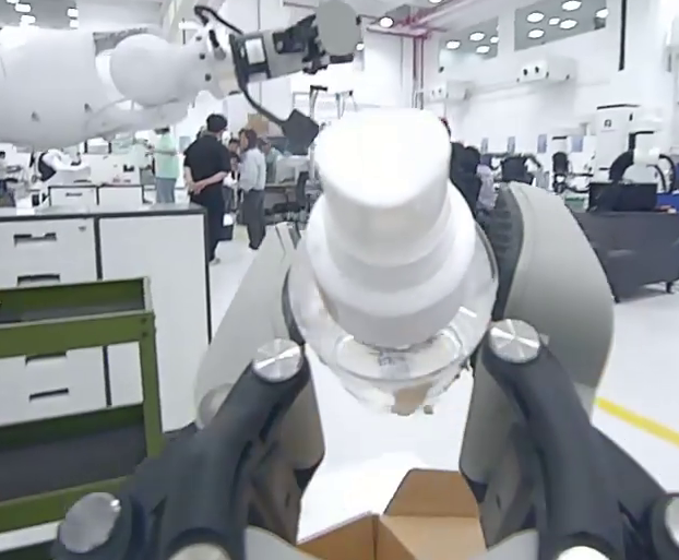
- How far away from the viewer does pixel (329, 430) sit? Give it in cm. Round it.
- Maybe 197cm.
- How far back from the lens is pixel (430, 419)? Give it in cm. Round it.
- I'd estimate 198cm.
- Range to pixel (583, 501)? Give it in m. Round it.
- The camera is 0.07m from pixel (583, 501).
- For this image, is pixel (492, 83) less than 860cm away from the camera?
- Yes.
